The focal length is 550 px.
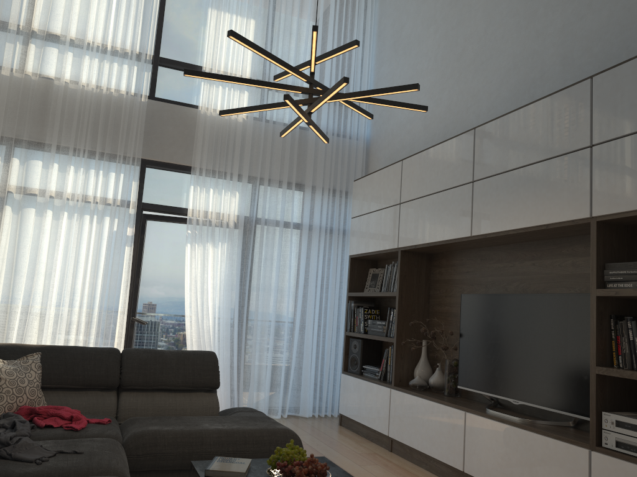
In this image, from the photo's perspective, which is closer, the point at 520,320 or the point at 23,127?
the point at 520,320

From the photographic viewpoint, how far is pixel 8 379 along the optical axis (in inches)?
121

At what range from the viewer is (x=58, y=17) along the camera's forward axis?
5.30 m

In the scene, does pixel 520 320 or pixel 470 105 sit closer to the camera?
pixel 520 320

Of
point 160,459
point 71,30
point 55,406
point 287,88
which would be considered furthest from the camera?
point 71,30

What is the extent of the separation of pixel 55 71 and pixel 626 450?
539 centimetres

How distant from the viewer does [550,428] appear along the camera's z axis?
3170 mm

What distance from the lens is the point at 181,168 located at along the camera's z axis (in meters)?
5.67

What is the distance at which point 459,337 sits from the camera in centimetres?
436

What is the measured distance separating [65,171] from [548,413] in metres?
4.40

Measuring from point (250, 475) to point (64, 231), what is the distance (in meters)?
3.50

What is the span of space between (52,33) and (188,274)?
264 centimetres

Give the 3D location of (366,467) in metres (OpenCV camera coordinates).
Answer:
(0.35, 1.67, 4.00)

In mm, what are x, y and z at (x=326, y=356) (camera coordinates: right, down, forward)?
(82, 1250, 5851)

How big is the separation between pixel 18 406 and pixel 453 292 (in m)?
3.15

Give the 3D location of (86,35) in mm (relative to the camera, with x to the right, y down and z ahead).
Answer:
(-2200, -1923, 5222)

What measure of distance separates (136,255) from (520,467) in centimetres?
391

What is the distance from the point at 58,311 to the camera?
4.92 meters

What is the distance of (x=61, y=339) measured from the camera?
490 centimetres

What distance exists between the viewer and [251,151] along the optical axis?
5.80 metres

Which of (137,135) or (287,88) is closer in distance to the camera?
(287,88)

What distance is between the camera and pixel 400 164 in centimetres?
488

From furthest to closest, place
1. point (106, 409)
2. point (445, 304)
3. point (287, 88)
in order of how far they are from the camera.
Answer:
point (445, 304) → point (106, 409) → point (287, 88)
